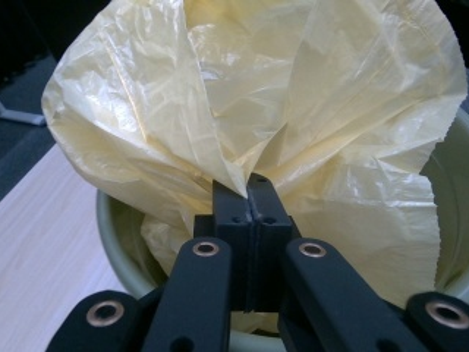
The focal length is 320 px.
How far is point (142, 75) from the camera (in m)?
0.134
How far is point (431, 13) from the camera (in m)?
0.128
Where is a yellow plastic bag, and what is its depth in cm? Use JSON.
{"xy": [252, 110], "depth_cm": 13.9}
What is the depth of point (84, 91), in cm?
13.1
